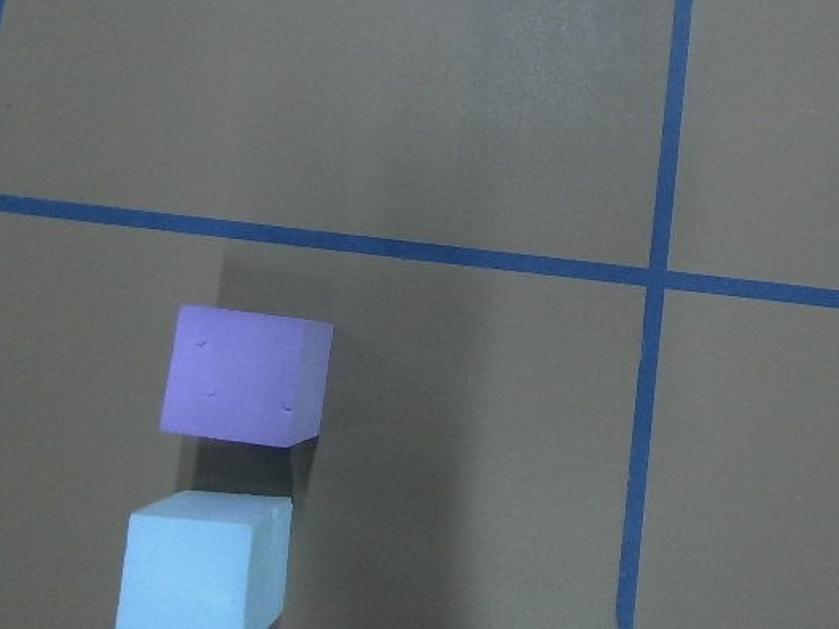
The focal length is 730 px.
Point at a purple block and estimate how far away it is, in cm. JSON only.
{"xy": [245, 381], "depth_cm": 34.6}
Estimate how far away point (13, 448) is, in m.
0.405
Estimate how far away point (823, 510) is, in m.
0.393
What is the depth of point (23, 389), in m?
0.409
